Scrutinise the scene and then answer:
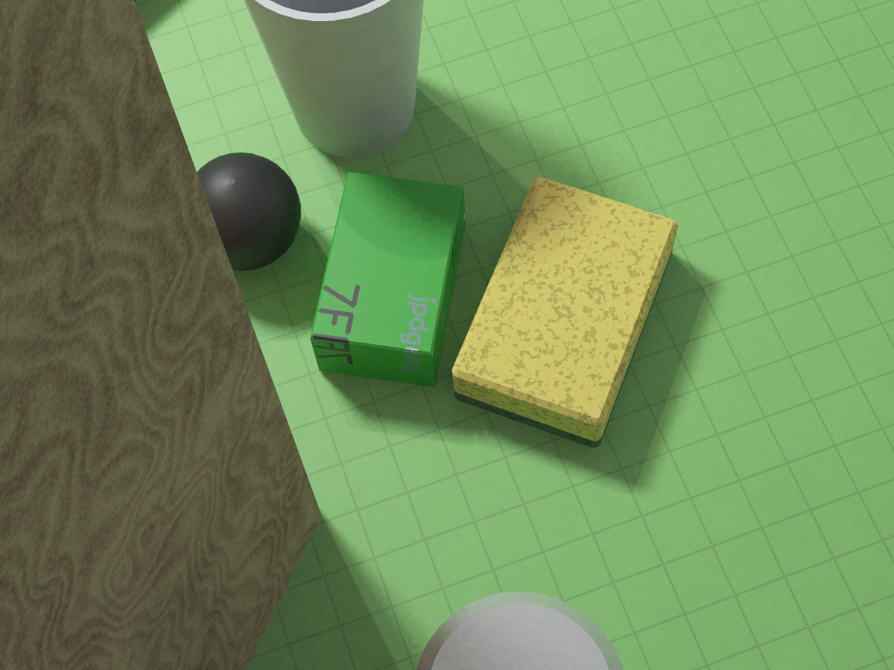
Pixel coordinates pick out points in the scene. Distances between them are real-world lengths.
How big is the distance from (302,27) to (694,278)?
174 millimetres

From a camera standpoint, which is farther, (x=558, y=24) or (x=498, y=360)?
(x=558, y=24)

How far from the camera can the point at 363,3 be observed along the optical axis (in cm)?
56.7

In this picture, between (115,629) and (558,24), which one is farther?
(558,24)

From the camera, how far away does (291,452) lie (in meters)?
0.453

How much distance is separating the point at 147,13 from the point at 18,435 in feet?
1.227

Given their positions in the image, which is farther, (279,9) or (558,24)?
(558,24)

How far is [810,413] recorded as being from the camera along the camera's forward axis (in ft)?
1.734

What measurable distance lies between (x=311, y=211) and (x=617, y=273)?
124 mm

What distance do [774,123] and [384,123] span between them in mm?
153

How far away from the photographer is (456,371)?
20.23 inches

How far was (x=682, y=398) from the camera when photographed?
0.532m

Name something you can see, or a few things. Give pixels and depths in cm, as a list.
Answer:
- sponge (565, 311): 52.1 cm

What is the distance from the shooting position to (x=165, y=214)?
0.983ft

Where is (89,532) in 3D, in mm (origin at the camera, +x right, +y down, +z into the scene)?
(-78, 43, 323)

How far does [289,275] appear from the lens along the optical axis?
0.558 m

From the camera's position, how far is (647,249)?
1.739 feet

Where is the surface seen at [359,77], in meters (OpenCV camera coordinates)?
(-0.031, -0.091, 0.521)
